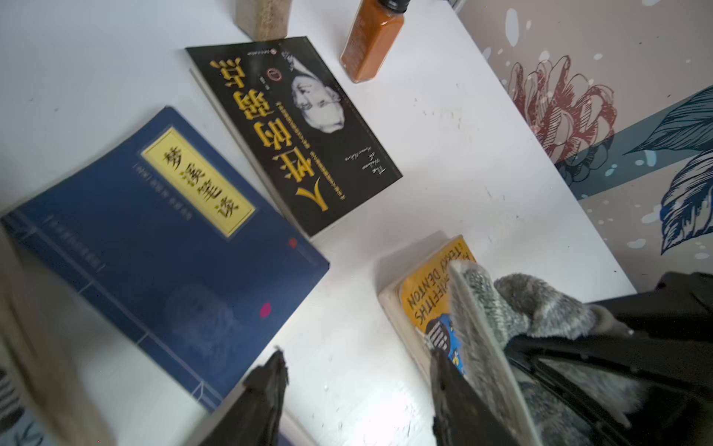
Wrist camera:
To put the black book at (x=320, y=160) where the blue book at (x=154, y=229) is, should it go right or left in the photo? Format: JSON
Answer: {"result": "left"}
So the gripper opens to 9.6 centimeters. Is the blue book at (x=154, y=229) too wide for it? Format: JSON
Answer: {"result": true}
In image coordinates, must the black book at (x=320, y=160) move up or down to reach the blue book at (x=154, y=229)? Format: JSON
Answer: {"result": "down"}
